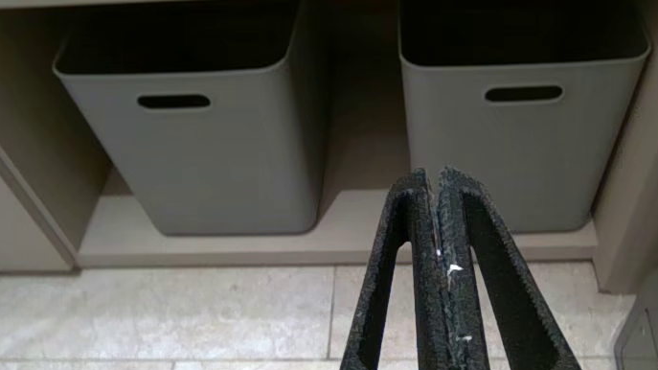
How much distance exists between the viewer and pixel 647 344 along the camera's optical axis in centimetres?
62.3

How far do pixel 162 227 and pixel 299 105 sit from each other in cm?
29.4

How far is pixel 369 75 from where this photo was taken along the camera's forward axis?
3.562 feet

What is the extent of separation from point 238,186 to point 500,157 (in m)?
0.325

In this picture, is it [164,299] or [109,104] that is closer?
[109,104]

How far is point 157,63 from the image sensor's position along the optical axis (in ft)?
2.937

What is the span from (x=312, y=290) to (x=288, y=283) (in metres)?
0.037

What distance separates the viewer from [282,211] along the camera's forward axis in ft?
2.715

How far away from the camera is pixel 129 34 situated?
0.837 metres

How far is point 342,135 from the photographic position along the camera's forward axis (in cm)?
99.1

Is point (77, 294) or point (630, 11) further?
point (77, 294)

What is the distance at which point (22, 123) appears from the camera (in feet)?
2.600

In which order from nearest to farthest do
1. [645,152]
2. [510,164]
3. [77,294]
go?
[645,152] → [510,164] → [77,294]

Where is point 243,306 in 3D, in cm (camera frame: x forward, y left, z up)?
(86.0, 11.5, -16.7)

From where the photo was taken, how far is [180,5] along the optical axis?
2.951ft

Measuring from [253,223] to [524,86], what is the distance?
40.3 cm

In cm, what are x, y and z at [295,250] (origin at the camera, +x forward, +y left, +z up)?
(86.4, 4.4, -9.1)

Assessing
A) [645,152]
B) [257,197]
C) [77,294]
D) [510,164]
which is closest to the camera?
[645,152]

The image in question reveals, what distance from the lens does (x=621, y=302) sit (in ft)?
2.587

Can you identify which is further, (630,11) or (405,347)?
(405,347)

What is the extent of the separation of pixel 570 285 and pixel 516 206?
0.481 ft

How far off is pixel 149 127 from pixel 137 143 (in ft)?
0.116

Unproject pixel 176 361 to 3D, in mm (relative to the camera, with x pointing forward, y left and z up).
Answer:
(818, 196, -230)
